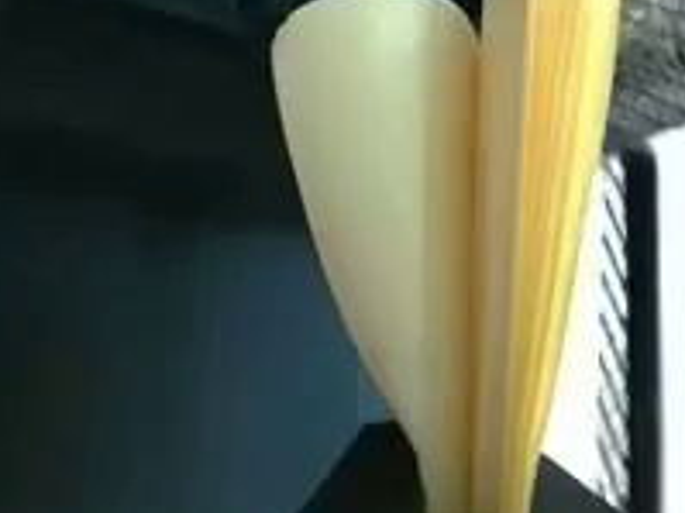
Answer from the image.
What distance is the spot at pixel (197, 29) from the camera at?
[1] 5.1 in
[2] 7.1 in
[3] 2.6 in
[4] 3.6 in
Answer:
1
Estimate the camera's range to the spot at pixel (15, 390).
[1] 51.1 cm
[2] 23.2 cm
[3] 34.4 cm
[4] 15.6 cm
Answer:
4
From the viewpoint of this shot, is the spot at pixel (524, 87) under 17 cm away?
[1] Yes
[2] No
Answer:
1
